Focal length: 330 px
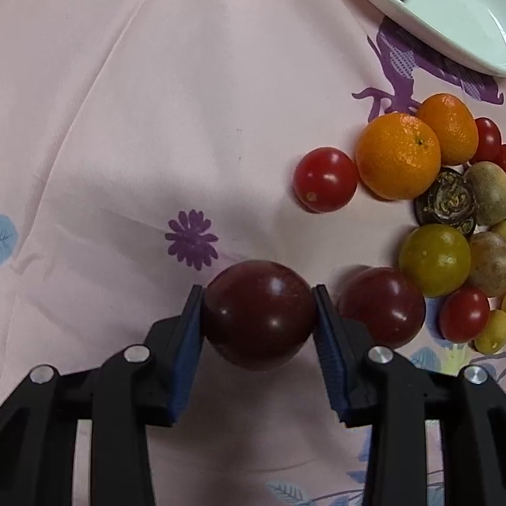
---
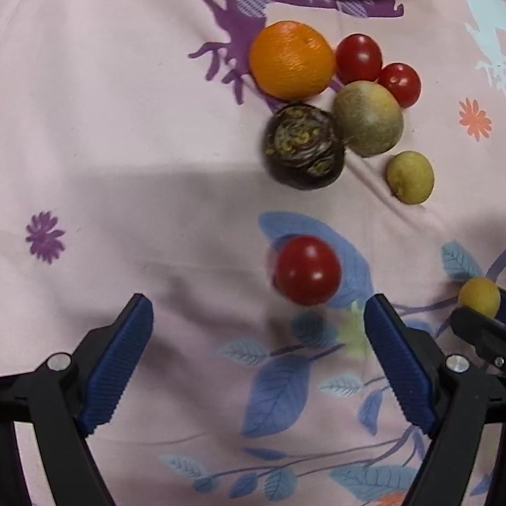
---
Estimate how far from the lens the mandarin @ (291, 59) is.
The depth is 0.145 meters.
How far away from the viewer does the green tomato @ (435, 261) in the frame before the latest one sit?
Roughly 0.136 meters from the viewpoint.
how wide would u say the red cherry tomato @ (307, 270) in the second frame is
Best guess: 0.033 meters.
